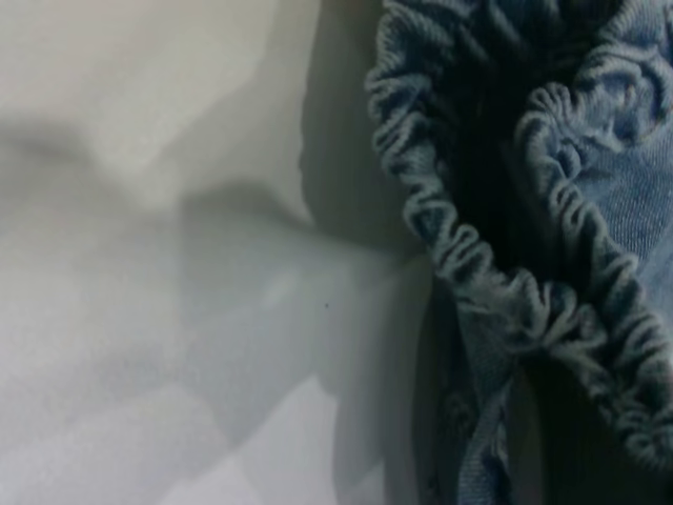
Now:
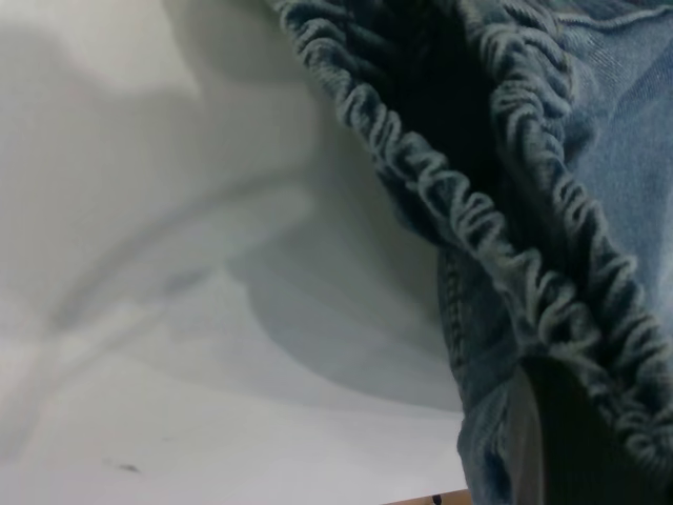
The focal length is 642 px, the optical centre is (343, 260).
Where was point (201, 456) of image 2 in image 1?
out of view
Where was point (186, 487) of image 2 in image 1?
out of view
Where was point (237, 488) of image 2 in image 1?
out of view
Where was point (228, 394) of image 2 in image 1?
out of view
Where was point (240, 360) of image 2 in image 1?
out of view
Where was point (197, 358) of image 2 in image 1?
out of view
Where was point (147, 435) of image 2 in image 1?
out of view
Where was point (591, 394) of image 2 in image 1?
on the gripper
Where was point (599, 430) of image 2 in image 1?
on the gripper
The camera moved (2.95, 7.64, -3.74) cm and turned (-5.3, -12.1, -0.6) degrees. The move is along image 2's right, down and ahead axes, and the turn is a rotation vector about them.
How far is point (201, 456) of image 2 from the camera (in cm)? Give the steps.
Same point in image 1: out of view, so can't triangulate
Estimated depth: about 22.8 cm
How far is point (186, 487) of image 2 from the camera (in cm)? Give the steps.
Same point in image 1: out of view, so can't triangulate
Estimated depth: about 23.0 cm
